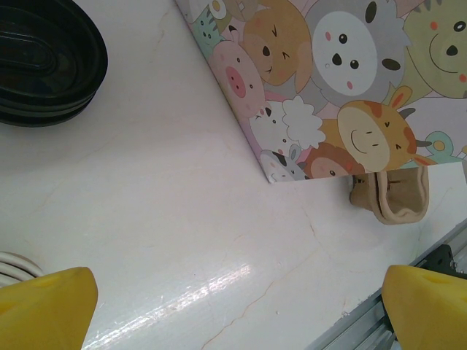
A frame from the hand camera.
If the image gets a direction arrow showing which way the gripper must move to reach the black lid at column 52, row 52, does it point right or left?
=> left
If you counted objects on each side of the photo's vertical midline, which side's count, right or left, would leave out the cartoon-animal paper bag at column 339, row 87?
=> left
